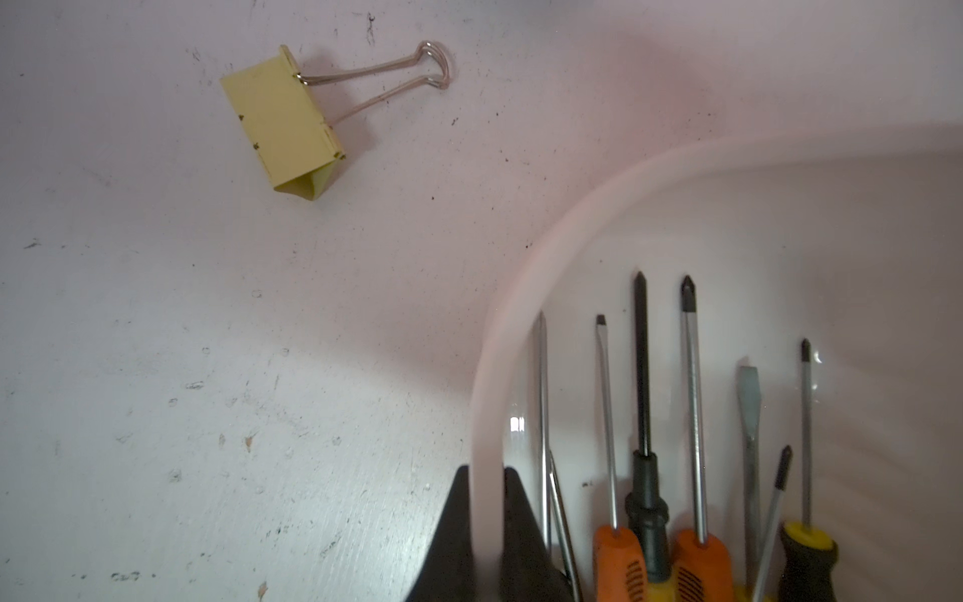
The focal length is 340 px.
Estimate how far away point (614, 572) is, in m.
0.13
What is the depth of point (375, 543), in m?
0.16
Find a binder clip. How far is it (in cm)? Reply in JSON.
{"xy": [292, 136], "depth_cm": 14.2}
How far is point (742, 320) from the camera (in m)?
0.15
